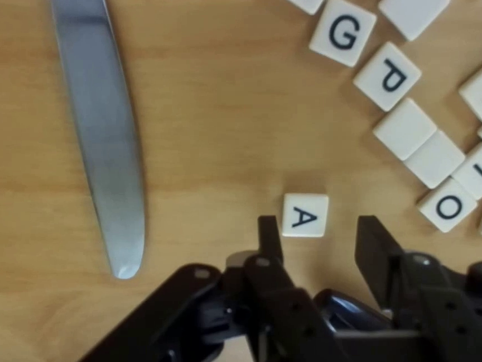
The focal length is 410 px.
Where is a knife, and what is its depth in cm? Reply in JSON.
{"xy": [105, 134], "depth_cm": 15.6}
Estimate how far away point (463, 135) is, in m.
0.164
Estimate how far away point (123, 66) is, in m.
0.151
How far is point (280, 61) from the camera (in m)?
0.151
